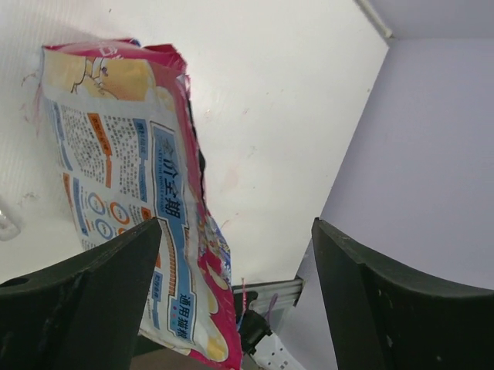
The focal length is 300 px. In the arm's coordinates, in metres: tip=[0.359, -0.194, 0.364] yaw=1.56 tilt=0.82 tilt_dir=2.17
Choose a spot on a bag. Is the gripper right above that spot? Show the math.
Bag: at (117, 105)
Spot straight below the gripper: (129, 157)
Error right in the image ≈ -0.001 m
Error up in the image ≈ 0.040 m
Image right, in the arm's axes = (cos(yaw), sin(yaw)) = (cos(1.56), sin(1.56)) = (0.011, 1.000)
Image up, in the arm's axes = (-sin(yaw), cos(yaw)) = (-1.000, 0.011)
Move = error right × image right + error up × image up = -0.001 × (0.011, 1.000) + 0.040 × (-1.000, 0.011) = (-0.040, -0.001) m
New position = tip + move = (0.359, -0.194) + (-0.040, -0.001) = (0.319, -0.195) m
Distance to move = √((-0.040)² + (-0.001)²) = 0.040 m
Lined up (within 0.02 m)? 0.040 ≥ 0.02, so no
